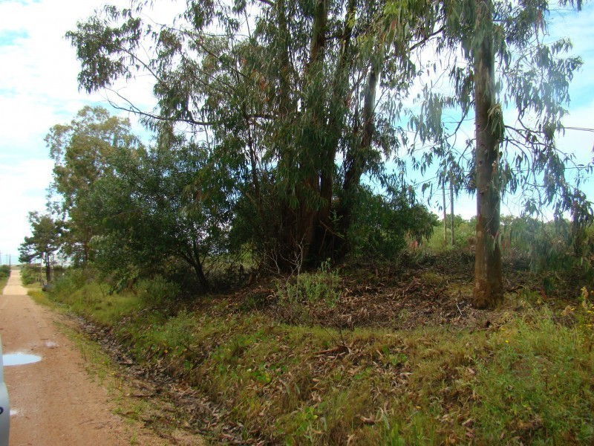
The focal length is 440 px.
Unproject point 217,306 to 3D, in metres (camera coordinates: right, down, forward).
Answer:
(-2.08, 2.18, 11.52)

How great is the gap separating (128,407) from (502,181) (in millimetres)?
6697

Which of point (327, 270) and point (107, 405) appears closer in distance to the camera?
point (107, 405)

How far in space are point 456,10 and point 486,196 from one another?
3.12 metres

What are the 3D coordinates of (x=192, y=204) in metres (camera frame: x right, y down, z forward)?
(-2.85, -0.50, 12.03)

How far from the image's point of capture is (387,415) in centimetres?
510

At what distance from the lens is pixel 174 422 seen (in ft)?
20.7

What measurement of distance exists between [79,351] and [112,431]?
5009 mm

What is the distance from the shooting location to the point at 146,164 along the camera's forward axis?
1364cm

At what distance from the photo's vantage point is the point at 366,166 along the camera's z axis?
11.4m

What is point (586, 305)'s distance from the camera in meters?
5.26

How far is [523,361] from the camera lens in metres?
4.95

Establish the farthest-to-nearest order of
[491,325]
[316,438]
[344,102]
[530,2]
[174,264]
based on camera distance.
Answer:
[174,264] > [344,102] > [530,2] > [491,325] > [316,438]

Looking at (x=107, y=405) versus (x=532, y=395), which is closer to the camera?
(x=532, y=395)

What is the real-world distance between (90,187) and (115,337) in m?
7.83

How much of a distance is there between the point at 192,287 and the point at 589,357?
39.3ft

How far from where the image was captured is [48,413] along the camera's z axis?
6.04 m

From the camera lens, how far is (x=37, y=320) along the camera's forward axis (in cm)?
1429

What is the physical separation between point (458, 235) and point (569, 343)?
1296 centimetres

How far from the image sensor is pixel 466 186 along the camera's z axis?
915 cm

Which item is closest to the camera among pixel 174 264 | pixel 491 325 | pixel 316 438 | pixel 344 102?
pixel 316 438

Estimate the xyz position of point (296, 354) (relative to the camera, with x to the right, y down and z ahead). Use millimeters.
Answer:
(-6, 2152, 7203)

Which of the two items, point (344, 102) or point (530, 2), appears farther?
point (344, 102)
